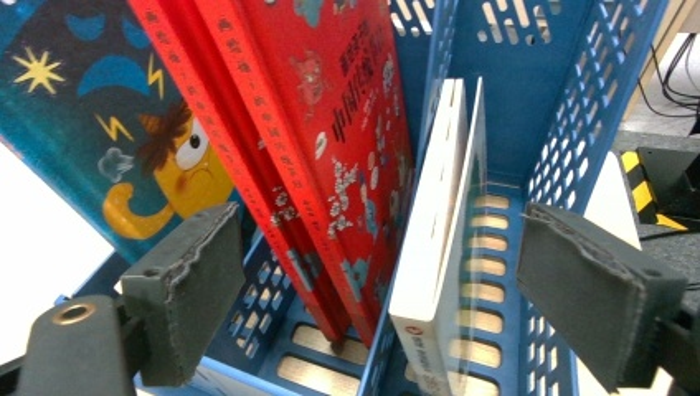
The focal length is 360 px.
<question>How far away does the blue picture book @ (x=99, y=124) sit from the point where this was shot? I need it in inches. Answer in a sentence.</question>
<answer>The blue picture book @ (x=99, y=124) appears at a camera distance of 6.5 inches.</answer>
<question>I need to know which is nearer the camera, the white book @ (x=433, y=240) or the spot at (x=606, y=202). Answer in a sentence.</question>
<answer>Of the white book @ (x=433, y=240) and the spot at (x=606, y=202), the camera is closer to the white book @ (x=433, y=240).</answer>
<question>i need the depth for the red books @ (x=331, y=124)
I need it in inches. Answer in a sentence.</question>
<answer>In this image, the depth of the red books @ (x=331, y=124) is roughly 6.0 inches.</answer>
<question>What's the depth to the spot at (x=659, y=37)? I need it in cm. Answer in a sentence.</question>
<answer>The spot at (x=659, y=37) lies at roughly 113.7 centimeters from the camera.</answer>
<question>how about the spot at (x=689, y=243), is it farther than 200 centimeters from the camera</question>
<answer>nope</answer>
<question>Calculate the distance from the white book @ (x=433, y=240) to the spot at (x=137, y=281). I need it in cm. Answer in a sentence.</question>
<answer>As the crow flies, the white book @ (x=433, y=240) to the spot at (x=137, y=281) is 11.4 centimeters.</answer>
